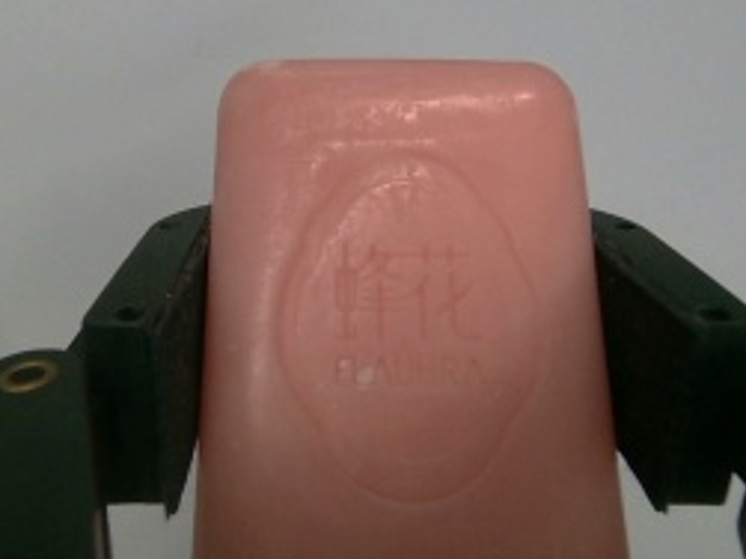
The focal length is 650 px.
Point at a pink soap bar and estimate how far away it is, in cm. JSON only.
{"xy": [405, 435], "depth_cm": 7.5}
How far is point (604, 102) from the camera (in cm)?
23.5
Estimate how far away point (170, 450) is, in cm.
7.3
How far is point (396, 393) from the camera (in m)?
0.08
